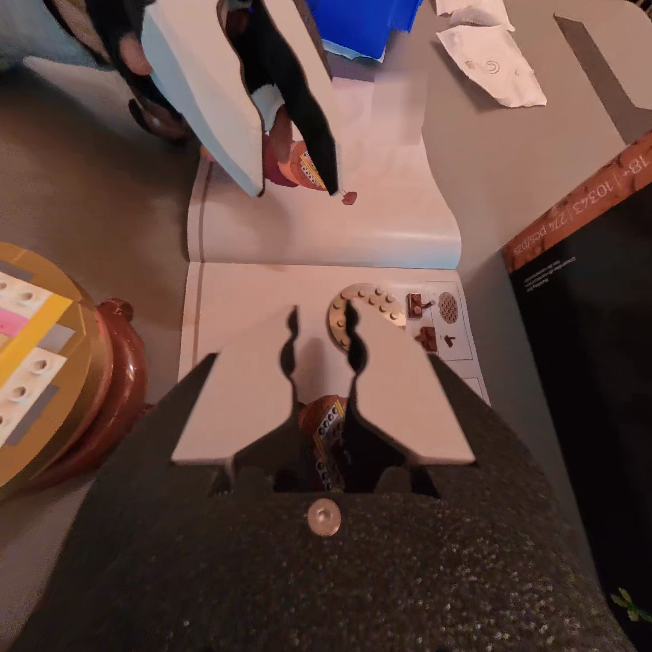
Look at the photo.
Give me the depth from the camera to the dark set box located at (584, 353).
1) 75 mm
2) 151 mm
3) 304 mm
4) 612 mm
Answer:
2
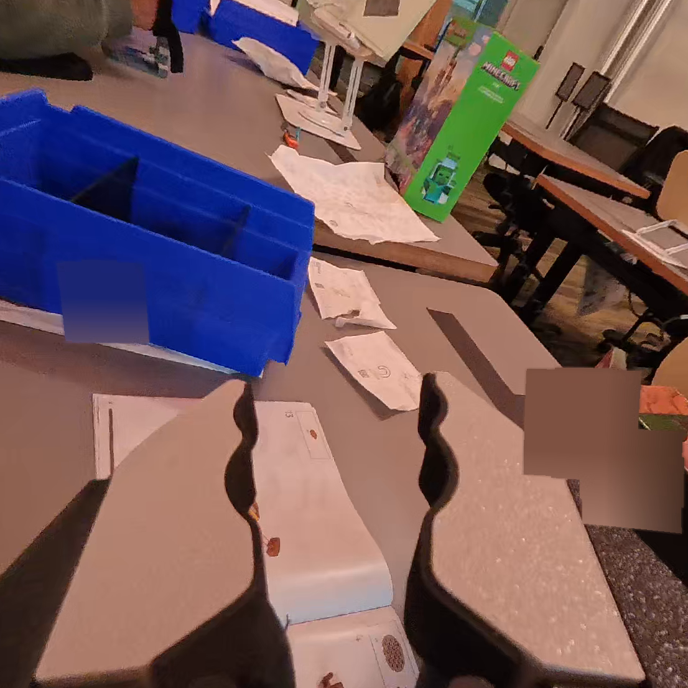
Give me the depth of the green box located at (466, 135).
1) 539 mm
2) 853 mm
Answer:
2
